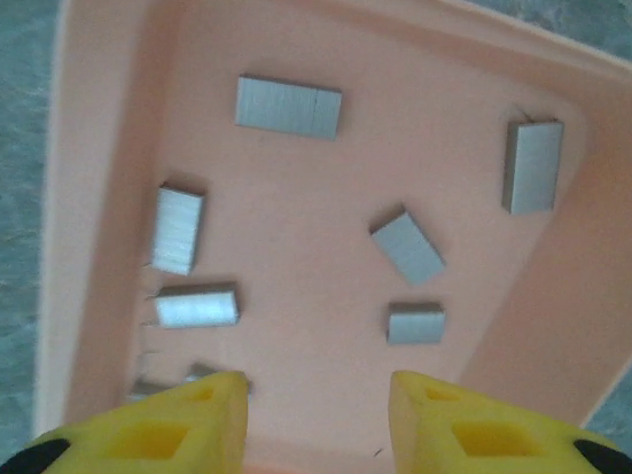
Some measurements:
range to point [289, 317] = 15.2 centimetres.
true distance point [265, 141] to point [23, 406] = 14.2 centimetres.
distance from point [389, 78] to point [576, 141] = 5.6 centimetres.
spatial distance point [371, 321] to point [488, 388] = 4.6 centimetres.
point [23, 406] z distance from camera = 17.2 centimetres.
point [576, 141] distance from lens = 12.3 centimetres.
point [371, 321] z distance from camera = 15.3 centimetres.
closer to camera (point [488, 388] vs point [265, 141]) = Point [265, 141].
